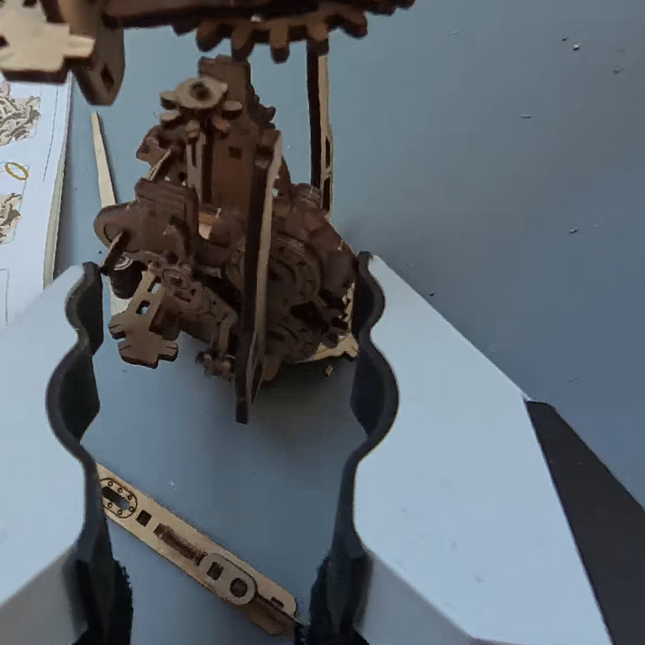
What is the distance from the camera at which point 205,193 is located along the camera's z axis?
0.126 m

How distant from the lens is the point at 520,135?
213 millimetres

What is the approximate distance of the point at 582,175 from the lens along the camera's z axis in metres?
0.203

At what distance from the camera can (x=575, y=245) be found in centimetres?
19.2

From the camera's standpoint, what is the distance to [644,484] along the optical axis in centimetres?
16.0

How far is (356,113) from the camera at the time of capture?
226 millimetres

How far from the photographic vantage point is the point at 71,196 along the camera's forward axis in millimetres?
224
